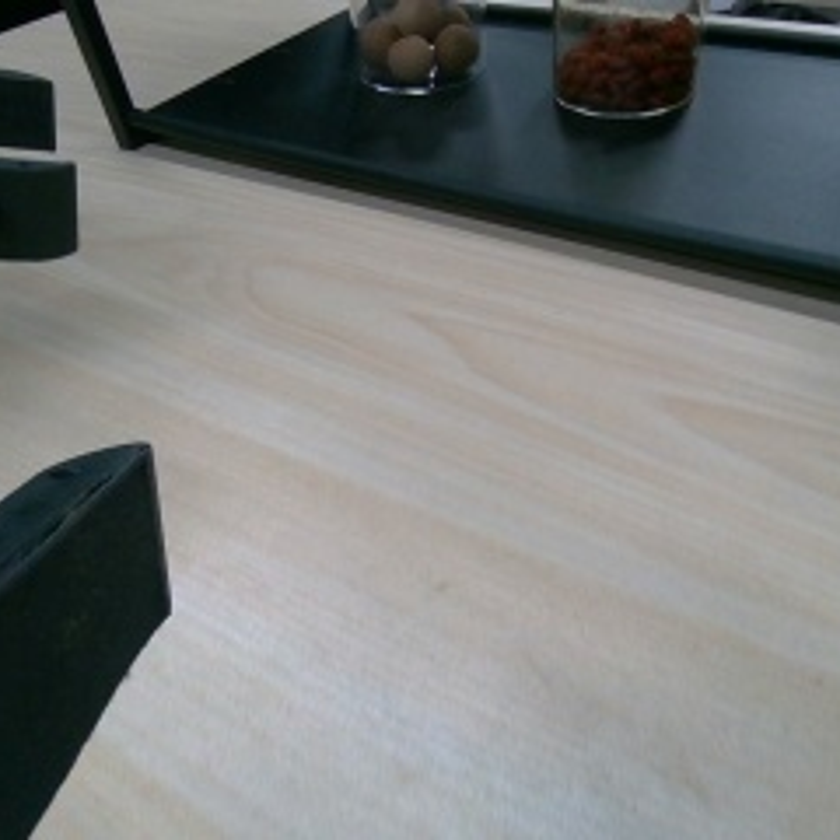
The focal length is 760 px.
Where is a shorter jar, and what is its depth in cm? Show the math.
Location: (628, 43)
Edges: (554, 59), (694, 59)
Size in pixels = 694 - 554 = 140 px
Real size: about 5.9 cm
Distance = focal length * real size / size in pixels = 760 * 5.9 / 140 = 32.0 cm
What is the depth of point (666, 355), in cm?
22.7
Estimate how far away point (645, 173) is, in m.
0.292
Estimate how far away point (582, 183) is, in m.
0.290
